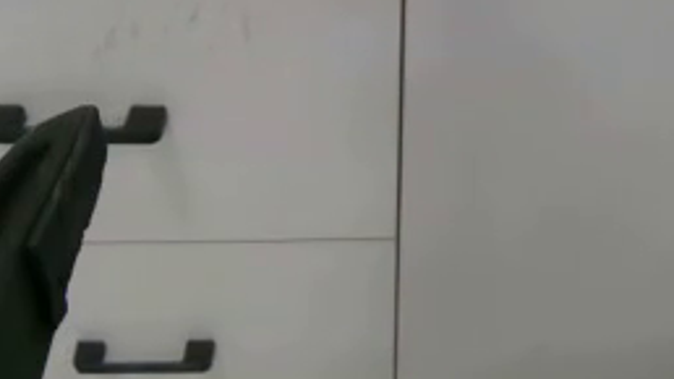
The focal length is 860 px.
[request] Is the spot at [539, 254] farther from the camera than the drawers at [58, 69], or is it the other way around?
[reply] the spot at [539, 254]
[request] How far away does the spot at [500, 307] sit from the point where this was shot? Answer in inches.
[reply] 23.9in
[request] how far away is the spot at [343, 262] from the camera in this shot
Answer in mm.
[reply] 579mm
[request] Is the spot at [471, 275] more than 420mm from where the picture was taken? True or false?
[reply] true
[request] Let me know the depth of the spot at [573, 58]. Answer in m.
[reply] 0.469m
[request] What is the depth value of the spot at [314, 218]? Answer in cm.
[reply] 55.1cm
